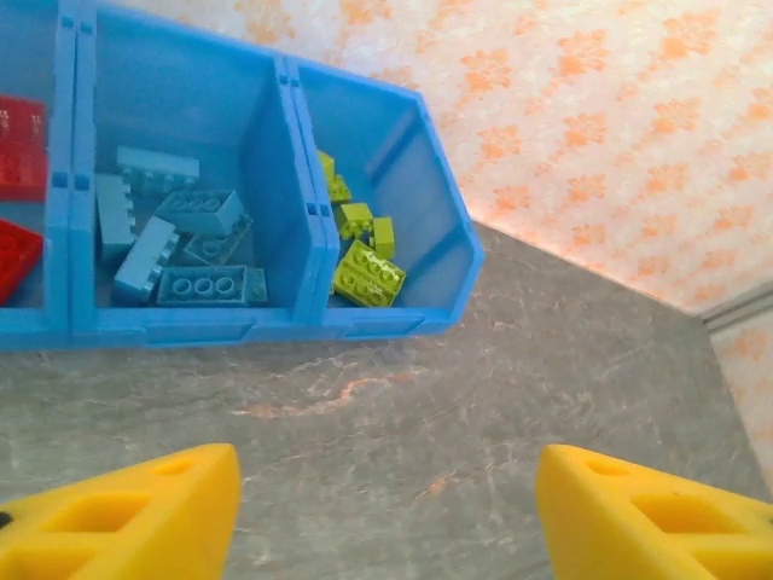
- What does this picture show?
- Blue plastic bins holding toy building bricks sorted by colour sit near a patterned wall, with two yellow gripper fingers at the bottom of the view.
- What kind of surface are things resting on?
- A grey, stone-look surface
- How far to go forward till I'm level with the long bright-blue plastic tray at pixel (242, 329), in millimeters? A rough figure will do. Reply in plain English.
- Something like 224 millimetres.
